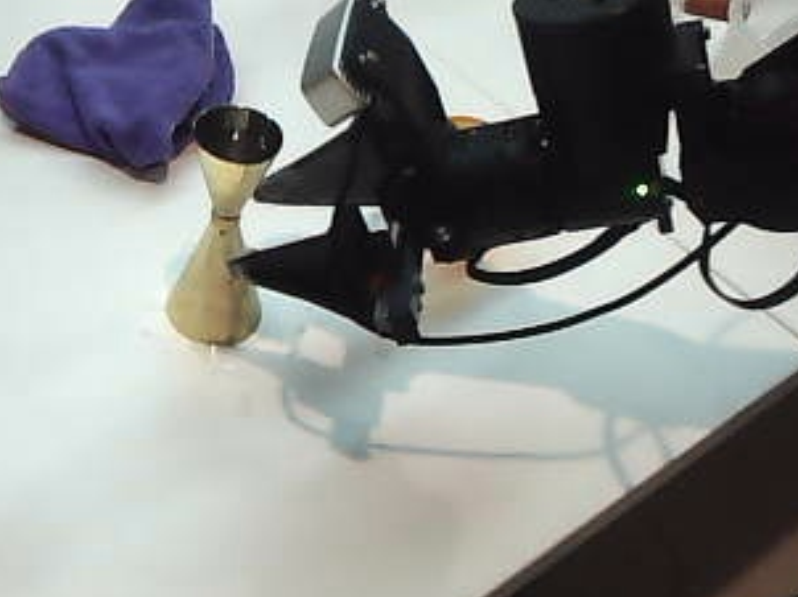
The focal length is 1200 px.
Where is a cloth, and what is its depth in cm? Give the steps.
Pixel: (120, 91)
Opposite edges: (38, 134), (225, 49)
Span in pixels = √((225 − 38)² + (134 − 49)²) = 205 px
Actual span ≈ 13.0 cm
Distance from the camera = focal length × actual span / span in pixels = 1200 × 13.0 / 205 = 76.1 cm
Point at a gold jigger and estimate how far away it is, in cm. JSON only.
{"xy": [215, 302], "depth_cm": 62.7}
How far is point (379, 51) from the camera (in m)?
0.52
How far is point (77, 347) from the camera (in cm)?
62.5
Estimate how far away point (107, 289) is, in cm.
65.6
